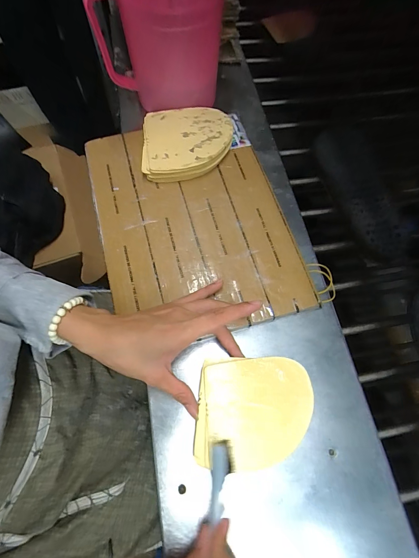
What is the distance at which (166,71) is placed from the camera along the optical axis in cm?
38.3

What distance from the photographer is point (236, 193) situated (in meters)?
0.403

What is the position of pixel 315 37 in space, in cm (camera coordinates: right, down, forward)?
(25.0, -56.9, 66.3)

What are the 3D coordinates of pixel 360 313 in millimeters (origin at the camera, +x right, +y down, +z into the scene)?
(231, 53, 430)

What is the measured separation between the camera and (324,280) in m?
0.371

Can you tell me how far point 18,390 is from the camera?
298 millimetres

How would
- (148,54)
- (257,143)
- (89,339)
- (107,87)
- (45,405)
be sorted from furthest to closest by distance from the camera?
(107,87) > (257,143) > (148,54) > (45,405) > (89,339)

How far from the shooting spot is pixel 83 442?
38.2 cm

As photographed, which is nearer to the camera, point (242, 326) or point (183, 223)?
point (242, 326)

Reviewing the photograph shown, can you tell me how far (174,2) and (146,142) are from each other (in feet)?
0.498

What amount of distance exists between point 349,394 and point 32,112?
34.97 inches

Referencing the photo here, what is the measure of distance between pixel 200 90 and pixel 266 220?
0.744 feet

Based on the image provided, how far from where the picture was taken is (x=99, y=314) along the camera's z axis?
0.954ft

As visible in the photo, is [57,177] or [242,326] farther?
[57,177]

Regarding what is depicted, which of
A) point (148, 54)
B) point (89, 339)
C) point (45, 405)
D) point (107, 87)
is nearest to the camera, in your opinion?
point (89, 339)

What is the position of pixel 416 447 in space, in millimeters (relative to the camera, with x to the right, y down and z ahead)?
(409, 334, 557)

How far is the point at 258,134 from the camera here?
17.96 inches

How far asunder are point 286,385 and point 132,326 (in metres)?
0.172

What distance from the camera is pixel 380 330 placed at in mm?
388

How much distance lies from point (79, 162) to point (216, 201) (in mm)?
440

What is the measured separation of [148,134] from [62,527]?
51.2 cm

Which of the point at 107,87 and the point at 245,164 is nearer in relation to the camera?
the point at 245,164

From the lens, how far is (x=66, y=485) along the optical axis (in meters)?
0.346
